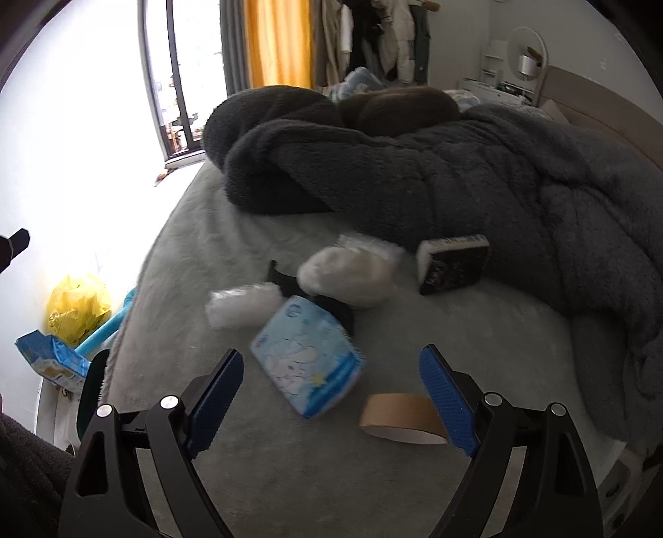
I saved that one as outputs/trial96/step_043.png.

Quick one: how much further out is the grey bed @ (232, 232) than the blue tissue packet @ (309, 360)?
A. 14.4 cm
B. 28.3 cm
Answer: A
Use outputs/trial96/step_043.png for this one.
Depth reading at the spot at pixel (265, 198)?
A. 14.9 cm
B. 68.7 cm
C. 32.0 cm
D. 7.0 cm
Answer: C
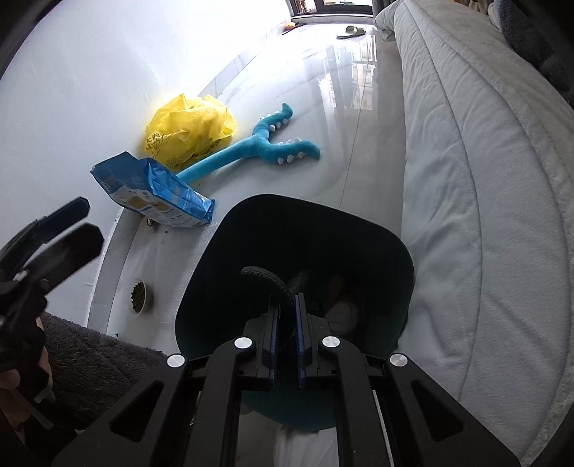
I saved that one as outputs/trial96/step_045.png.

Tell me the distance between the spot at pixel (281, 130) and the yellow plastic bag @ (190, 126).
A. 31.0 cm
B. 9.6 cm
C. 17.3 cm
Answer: A
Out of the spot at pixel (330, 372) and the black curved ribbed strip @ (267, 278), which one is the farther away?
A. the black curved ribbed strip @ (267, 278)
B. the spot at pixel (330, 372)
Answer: A
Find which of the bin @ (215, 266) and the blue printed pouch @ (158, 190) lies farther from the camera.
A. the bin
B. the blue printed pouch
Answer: B
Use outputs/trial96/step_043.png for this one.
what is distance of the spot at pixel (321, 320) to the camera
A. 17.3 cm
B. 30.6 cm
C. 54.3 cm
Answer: A
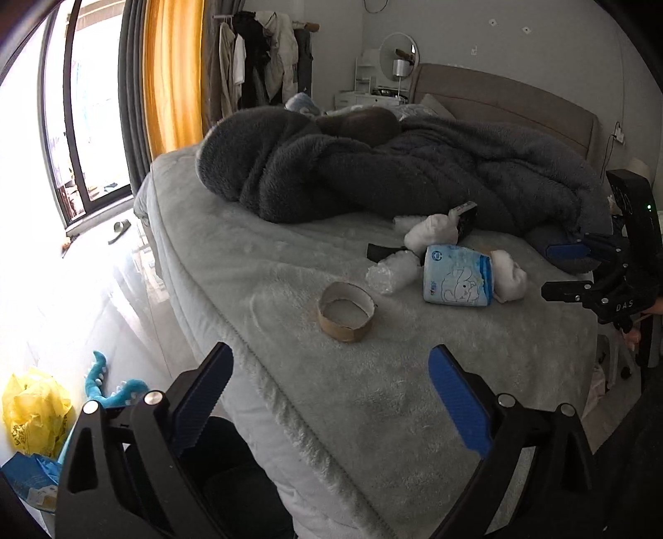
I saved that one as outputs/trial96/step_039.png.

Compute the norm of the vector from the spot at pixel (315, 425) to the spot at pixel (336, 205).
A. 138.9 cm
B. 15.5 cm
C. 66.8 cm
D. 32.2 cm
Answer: D
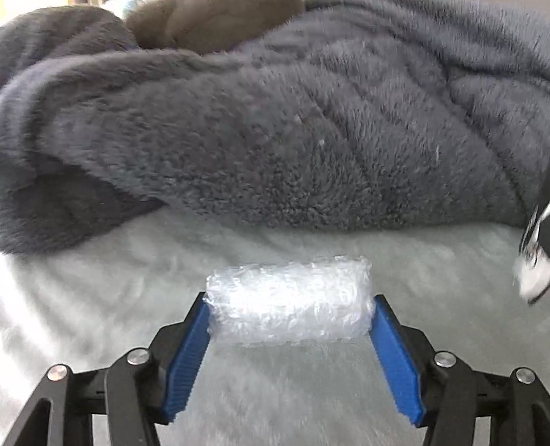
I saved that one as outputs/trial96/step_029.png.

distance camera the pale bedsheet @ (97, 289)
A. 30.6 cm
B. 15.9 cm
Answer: B
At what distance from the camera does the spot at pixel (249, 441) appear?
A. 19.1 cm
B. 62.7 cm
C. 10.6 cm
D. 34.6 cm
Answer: C
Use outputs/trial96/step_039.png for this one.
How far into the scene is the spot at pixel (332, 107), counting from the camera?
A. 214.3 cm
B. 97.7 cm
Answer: A
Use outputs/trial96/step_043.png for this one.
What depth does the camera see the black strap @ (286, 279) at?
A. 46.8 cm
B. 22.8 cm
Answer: B
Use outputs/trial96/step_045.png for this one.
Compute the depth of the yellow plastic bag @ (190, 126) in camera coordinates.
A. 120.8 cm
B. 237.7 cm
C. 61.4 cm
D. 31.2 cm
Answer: C
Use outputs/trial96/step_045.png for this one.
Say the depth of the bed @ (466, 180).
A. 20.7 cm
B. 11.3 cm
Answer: B
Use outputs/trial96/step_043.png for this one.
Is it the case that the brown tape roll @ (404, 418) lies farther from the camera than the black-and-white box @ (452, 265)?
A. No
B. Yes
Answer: A
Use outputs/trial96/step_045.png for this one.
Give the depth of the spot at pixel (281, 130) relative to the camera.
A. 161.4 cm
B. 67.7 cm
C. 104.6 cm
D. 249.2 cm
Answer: B
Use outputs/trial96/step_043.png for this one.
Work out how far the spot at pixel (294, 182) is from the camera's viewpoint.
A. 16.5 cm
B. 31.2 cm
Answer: B
